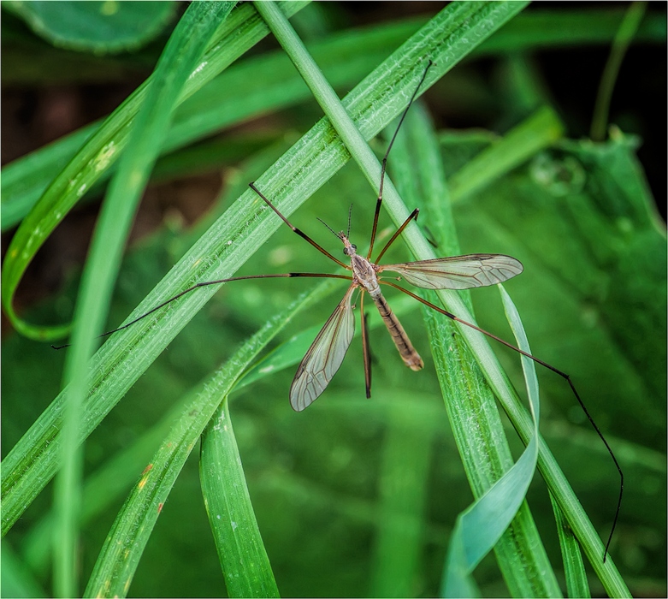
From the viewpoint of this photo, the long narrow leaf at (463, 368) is four inches away.
